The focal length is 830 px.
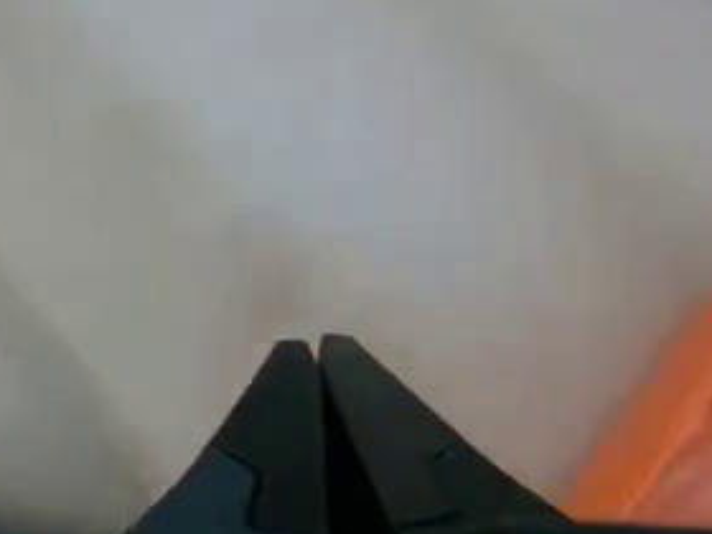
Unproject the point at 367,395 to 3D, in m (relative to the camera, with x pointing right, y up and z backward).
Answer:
(0.001, -0.013, -0.088)

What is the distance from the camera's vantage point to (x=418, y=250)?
0.750 ft

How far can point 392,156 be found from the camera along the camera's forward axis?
0.748 feet

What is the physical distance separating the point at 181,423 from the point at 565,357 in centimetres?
10.6

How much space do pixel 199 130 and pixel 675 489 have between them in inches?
6.17

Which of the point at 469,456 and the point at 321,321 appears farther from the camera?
the point at 321,321

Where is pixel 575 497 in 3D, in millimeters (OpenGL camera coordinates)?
(56, -60, -229)

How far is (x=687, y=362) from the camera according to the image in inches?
8.92

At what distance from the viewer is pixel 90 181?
23.2 cm

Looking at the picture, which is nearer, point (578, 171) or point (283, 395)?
point (283, 395)

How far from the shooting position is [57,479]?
0.915 ft

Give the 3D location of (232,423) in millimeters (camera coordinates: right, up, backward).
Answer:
(-12, -15, -78)

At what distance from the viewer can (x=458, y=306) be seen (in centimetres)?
22.9

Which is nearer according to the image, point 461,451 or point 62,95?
point 461,451

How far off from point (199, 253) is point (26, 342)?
91 millimetres

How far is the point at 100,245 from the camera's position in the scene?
9.15 inches

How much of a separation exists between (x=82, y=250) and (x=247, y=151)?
2.24 inches

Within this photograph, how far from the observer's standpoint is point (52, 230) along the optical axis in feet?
0.764

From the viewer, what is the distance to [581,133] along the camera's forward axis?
0.226m

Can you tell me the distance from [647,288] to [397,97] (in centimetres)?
8.2

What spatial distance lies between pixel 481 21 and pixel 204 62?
0.251ft
